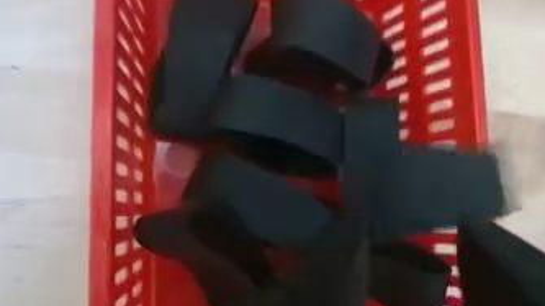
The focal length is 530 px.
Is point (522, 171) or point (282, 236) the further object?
point (522, 171)

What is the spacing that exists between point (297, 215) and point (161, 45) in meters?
0.077

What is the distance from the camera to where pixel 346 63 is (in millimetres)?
166

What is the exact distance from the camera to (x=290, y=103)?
0.565ft

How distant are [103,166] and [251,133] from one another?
4.7 centimetres

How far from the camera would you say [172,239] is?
0.175 meters

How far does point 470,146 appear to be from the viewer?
16.3cm

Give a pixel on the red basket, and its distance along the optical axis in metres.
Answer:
[138, 87], 0.176 metres

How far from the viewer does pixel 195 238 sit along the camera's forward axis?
0.574 ft

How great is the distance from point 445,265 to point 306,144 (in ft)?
0.203

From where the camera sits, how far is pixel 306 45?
0.161m

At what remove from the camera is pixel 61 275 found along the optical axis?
0.187m

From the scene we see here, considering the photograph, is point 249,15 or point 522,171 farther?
point 522,171

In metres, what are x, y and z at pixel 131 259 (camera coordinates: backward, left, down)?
(-0.168, 0.041, 0.032)

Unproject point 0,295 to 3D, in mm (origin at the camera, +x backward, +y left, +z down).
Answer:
(-183, 83, 44)

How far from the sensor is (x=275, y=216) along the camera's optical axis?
17.8 centimetres
